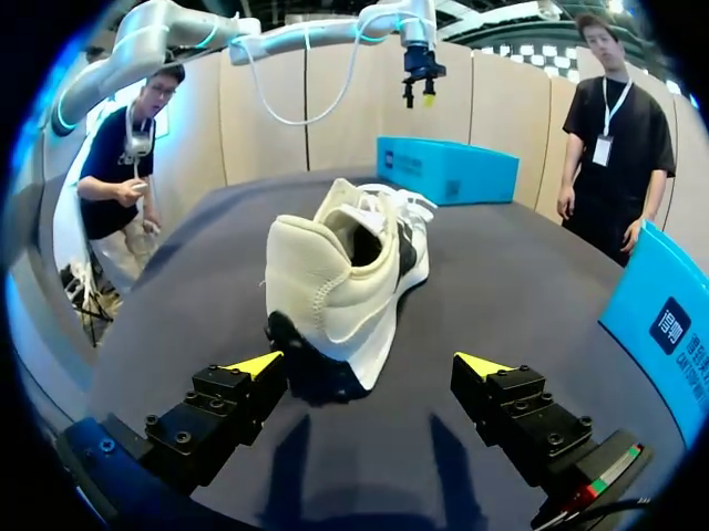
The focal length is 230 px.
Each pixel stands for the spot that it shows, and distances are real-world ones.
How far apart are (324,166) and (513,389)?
1.813 meters

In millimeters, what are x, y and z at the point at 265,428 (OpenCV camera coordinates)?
(-74, 111, 125)

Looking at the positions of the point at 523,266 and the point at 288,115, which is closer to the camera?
the point at 523,266

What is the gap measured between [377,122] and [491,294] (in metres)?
1.825

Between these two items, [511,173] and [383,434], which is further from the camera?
[511,173]

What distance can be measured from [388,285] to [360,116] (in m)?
1.817

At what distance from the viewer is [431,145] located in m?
0.461

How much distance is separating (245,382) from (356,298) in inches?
2.87

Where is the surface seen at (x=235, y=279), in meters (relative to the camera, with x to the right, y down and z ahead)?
(-0.176, 0.010, 0.269)

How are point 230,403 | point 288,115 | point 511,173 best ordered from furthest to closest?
1. point 288,115
2. point 511,173
3. point 230,403

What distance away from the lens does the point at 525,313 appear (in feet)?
0.723

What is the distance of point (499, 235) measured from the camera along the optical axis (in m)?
0.390

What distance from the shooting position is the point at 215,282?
0.263m

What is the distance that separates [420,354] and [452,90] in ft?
7.110

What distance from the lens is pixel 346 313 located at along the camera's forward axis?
125mm

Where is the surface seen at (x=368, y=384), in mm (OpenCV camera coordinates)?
(-1, 81, 154)

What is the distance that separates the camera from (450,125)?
1.649 meters

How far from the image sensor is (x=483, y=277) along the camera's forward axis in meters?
0.279

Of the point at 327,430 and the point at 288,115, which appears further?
the point at 288,115

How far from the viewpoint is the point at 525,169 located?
68.28 inches

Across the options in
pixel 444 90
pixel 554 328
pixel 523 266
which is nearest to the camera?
pixel 554 328

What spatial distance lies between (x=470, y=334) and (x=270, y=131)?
5.976 ft

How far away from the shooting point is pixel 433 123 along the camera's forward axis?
1.640 m
